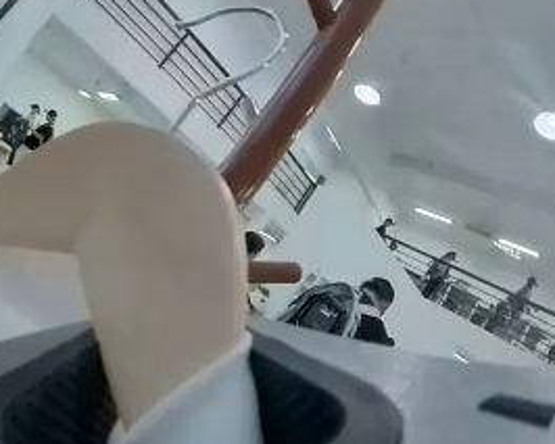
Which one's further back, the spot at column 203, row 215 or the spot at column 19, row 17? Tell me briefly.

I think the spot at column 19, row 17.

